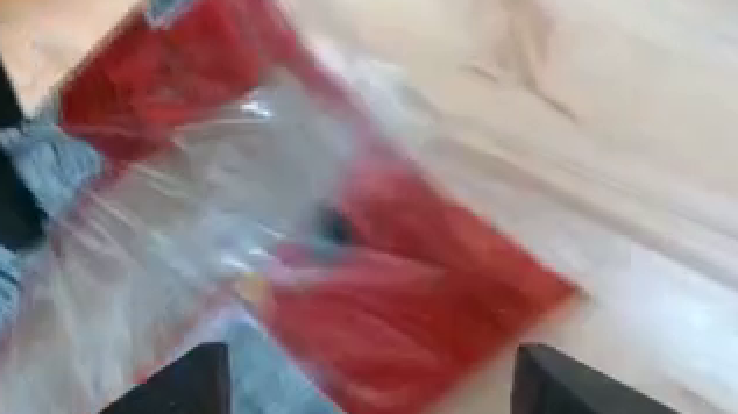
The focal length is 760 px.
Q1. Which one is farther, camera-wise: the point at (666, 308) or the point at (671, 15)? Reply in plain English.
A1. The point at (671, 15) lies farther out.

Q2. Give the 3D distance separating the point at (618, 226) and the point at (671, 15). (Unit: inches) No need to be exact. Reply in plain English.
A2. Somewhere around 2 in.

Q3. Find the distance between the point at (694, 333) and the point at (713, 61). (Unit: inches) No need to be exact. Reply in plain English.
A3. It comes to 3 in.

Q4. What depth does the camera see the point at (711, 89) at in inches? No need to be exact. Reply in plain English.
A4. That's 8 in.

